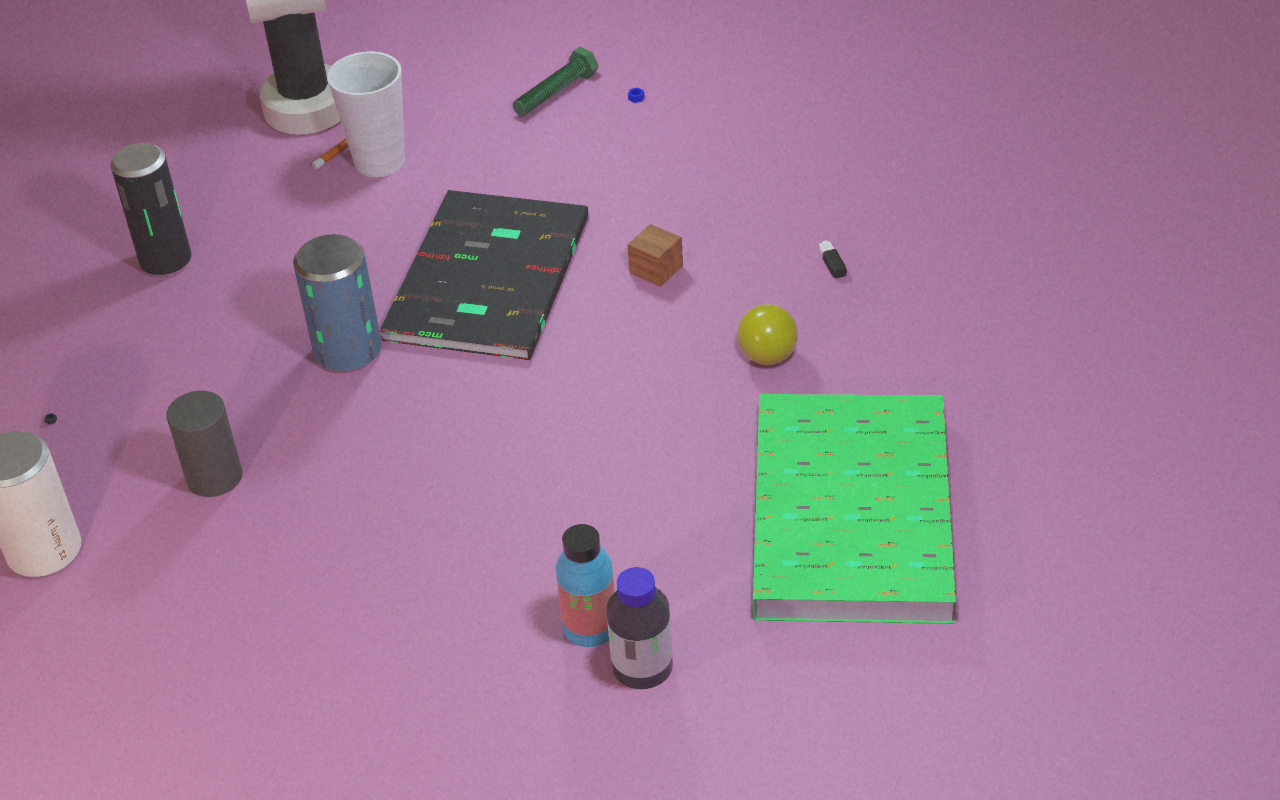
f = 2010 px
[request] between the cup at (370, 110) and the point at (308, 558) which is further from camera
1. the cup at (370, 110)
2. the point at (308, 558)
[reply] 1
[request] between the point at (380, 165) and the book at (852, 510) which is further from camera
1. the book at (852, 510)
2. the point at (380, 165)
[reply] 2
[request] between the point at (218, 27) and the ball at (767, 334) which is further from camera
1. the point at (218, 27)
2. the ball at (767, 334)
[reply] 1
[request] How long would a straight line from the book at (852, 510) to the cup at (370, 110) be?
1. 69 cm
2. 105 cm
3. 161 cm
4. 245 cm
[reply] 1
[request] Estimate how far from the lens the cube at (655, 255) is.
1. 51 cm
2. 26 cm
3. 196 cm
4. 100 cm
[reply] 3
